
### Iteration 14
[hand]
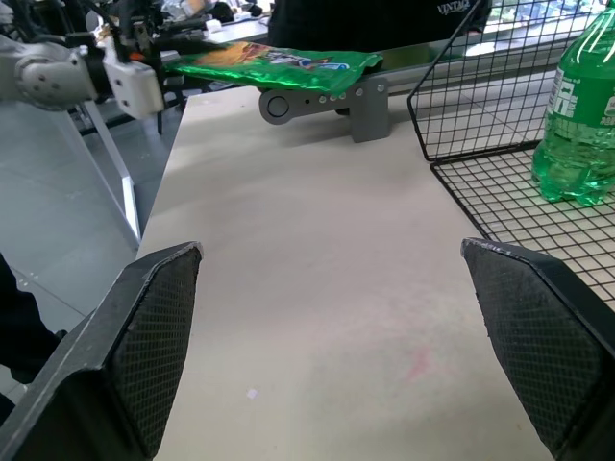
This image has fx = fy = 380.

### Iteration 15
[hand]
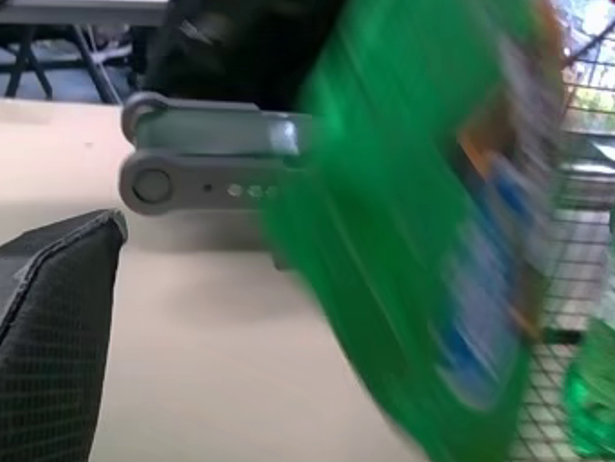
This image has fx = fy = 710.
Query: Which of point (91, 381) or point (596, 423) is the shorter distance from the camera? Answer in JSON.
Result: {"value": "point (91, 381)"}
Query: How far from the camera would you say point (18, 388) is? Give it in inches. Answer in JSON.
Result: {"value_in": 2.7}
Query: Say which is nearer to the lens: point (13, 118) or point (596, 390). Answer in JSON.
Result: {"value": "point (596, 390)"}
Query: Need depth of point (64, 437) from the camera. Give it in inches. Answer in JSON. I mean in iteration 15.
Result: {"value_in": 3.0}
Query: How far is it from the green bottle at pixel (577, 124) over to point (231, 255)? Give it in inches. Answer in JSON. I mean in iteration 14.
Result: {"value_in": 10.6}
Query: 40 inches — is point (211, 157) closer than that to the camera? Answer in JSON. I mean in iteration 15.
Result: {"value": true}
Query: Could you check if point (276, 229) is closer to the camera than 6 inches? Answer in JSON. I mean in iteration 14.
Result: {"value": false}
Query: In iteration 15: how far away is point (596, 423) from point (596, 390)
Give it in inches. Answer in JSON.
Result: {"value_in": 0.7}
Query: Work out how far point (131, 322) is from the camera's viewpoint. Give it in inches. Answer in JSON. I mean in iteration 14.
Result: {"value_in": 2.5}
